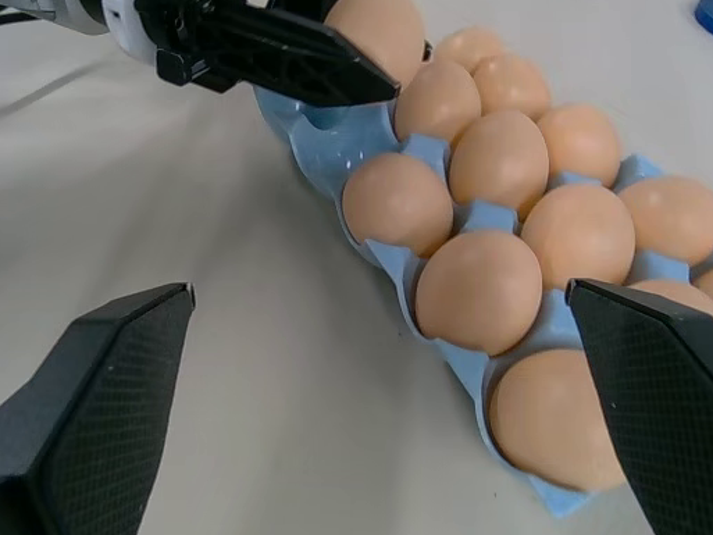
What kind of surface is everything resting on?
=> A plain, pale grey-white surface
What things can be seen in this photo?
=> Eggs, a blue tray, black gripper fingers, part of another gripper, a small blue object
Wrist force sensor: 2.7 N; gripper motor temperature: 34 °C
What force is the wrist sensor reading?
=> The wrist force sensor reads 2.7 N.
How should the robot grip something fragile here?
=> Gently, with light, even pressure
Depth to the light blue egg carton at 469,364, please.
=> 16.9 cm
